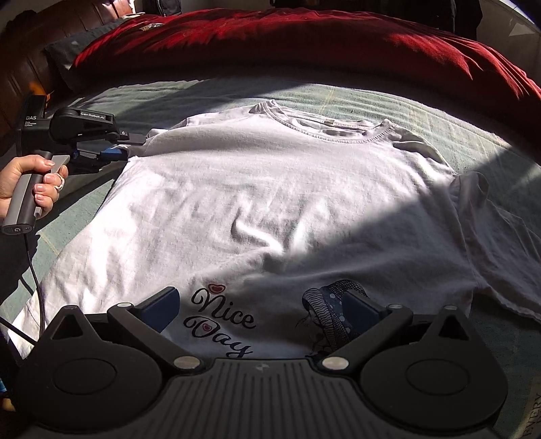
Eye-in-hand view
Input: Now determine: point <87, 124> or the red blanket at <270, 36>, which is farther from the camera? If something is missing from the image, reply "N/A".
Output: the red blanket at <270, 36>
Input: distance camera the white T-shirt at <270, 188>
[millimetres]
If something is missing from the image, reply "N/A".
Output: approx. 272 millimetres
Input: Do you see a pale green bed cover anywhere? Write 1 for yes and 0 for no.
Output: 1
